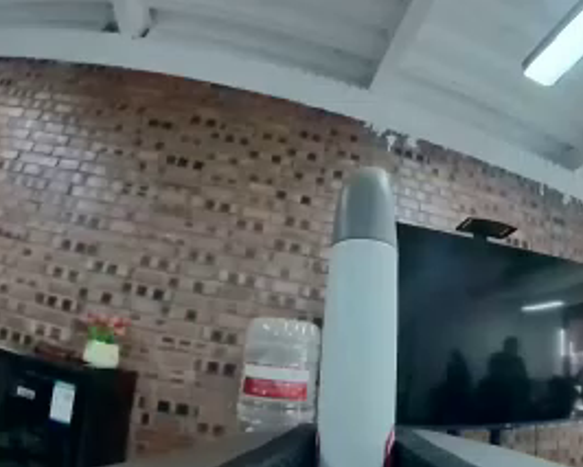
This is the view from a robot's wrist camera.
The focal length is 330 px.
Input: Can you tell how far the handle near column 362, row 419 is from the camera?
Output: Approx. 3.0 inches.
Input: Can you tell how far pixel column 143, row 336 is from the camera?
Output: Approx. 52.1 inches.
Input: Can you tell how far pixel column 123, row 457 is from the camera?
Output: Approx. 44.0 inches.
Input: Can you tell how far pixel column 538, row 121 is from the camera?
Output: Approx. 80.8 inches.
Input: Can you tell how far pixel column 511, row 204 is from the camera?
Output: Approx. 72.4 inches.
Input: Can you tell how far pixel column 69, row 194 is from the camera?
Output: Approx. 58.6 inches.
